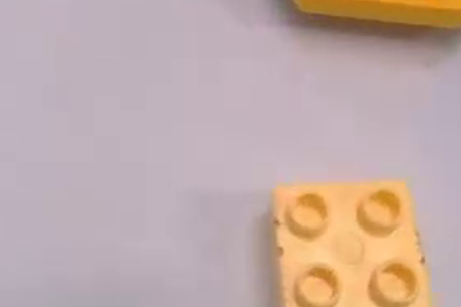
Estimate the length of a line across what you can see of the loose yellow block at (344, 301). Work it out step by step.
True size ≈ 3.2 cm
Opposite edges: (278, 305), (430, 297)
Size in pixels = √((430 - 278)² + (305 - 297)²) = 152 px
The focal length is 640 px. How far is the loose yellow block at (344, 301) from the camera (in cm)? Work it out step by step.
Depth = focal length · true size / size in pixels = 640 · 3.2 / 152 = 13.5 cm
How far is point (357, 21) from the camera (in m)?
0.20
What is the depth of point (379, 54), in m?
0.19
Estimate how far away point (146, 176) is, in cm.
17.4
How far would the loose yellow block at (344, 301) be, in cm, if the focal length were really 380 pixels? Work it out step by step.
Depth = focal length · true size / size in pixels = 380 · 3.2 / 152 = 8.0 cm
